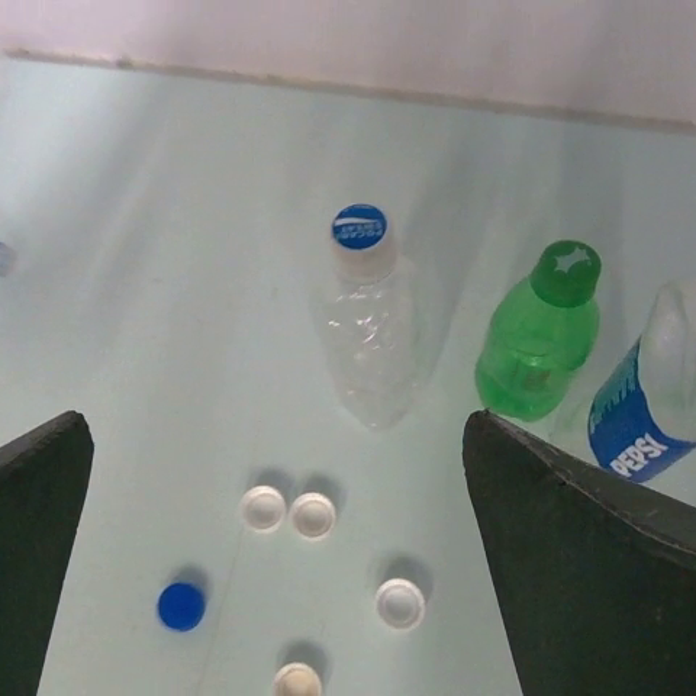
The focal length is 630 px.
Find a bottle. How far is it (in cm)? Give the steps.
Pixel: (543, 322)
Edge pixels: (497, 306), (590, 353)
Size in the image = sqrt((590 - 497)^2 + (353 - 306)^2) = 104 px
Actual size ≈ 5.5 cm
Depth = focal length * actual size / size in the image = 630 * 5.5 / 104 = 33.3 cm
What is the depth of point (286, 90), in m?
0.635
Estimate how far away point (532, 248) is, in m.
0.505
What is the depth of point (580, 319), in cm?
33.0
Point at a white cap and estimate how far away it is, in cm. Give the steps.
Pixel: (398, 595)
Edge pixels: (376, 604), (425, 604)
Size in the image = 425 - 376 = 49 px
Actual size ≈ 3.1 cm
Depth = focal length * actual size / size in the image = 630 * 3.1 / 49 = 39.9 cm
